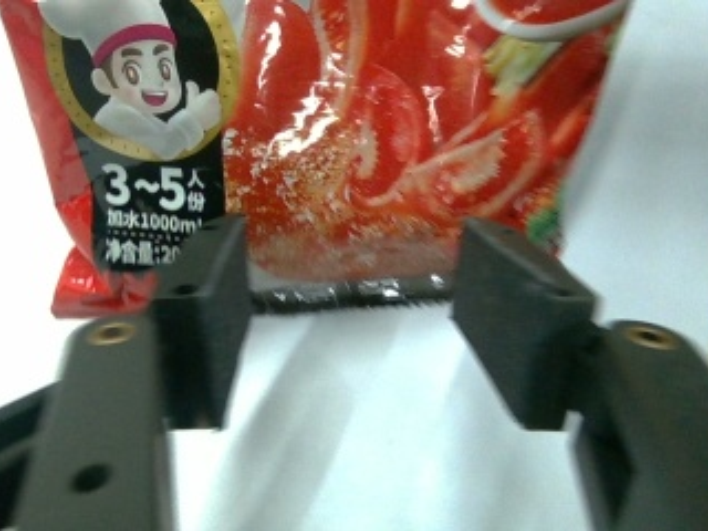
Any idea how far pixel (706, 346) is from pixel (257, 262)? I need it in cm. No need to be exact. Leave out the unit.
14
Looking at this photo, would you say pixel (689, 100) is nearer to the camera than pixel (671, 350)?
No.
Depth check: which is nearer the camera, pixel (16, 425) or pixel (36, 264)?
pixel (16, 425)
